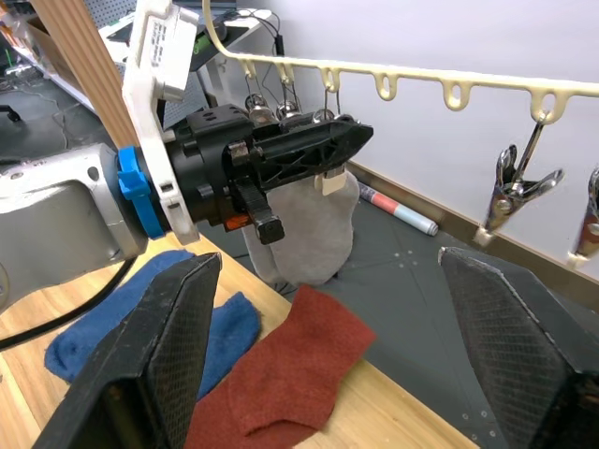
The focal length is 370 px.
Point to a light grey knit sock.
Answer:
(311, 235)

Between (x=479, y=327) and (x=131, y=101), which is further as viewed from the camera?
(x=131, y=101)

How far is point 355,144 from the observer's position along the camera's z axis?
0.669 ft

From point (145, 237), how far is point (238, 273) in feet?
0.736

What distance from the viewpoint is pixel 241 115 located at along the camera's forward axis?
0.606 ft

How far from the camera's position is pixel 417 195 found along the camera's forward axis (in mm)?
1195

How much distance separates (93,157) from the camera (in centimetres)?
16.3

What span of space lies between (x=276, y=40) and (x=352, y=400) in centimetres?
94.0

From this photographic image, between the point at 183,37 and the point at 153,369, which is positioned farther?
the point at 183,37

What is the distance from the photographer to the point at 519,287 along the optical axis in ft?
0.239

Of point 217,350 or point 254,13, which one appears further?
point 254,13

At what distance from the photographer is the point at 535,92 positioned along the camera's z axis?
0.415ft

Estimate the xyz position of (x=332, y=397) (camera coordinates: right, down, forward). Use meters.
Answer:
(0.028, 0.150, 0.311)

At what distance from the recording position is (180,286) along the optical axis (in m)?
0.077

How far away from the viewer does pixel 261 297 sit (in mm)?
386

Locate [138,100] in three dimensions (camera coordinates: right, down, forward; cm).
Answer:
(-7.1, -5.3, 16.0)

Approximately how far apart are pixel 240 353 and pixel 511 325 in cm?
31.1

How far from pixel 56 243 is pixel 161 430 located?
0.433ft
